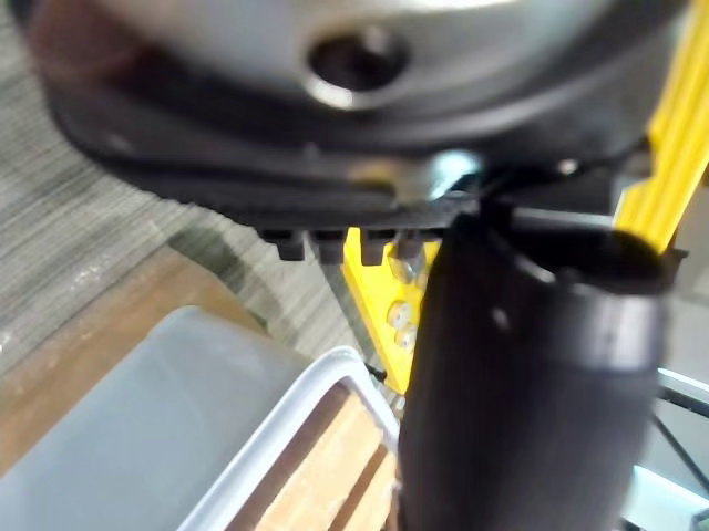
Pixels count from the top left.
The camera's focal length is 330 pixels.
Need to know if point (x=255, y=269) is further from the camera than point (x=235, y=441). Return a boolean.

true

How do point (x=401, y=200) and point (x=250, y=289) compare, which is closer to the camera?

point (x=401, y=200)

Determine whether point (x=269, y=479) is positioned at a distance of less than 24 centimetres from the camera. Return a boolean.

false

Let me know the depth of point (x=565, y=124). Say it as you would aloud.

five centimetres

I'd like the distance from the camera to point (x=61, y=158). Say it as you would aloud.

fifty-five centimetres

What is the distance between point (x=61, y=158) and point (x=235, y=441), measured point to point? Say it as you would aloud.

fifty-eight centimetres

